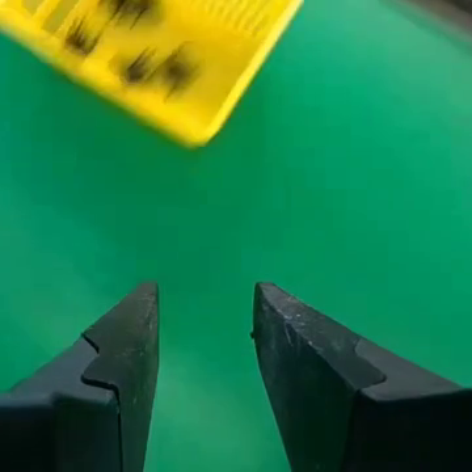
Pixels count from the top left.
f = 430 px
Q1. Along the approach vector, what's the offset from the TCP to the yellow basket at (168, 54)? Give it in cm.
A1. About 22.4 centimetres along the axis.

Q2. Is the yellow basket located at the right of the gripper, in this picture? (Y/N)
A2. N

Q3. tell me up or down in the wrist image to point at the yellow basket
A3. Go up.

